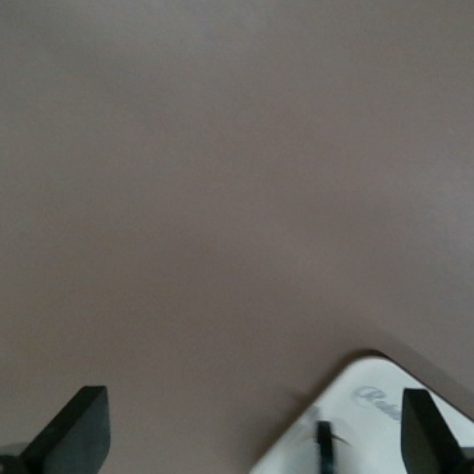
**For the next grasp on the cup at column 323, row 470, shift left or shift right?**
Right for the cup at column 323, row 470.

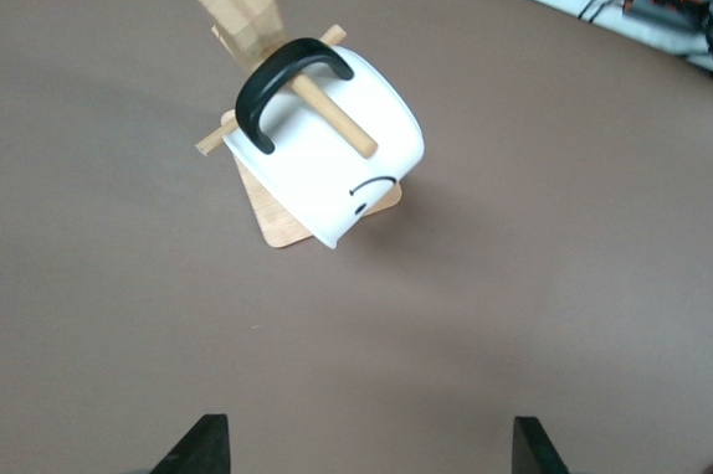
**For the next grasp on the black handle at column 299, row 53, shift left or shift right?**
Left for the black handle at column 299, row 53.

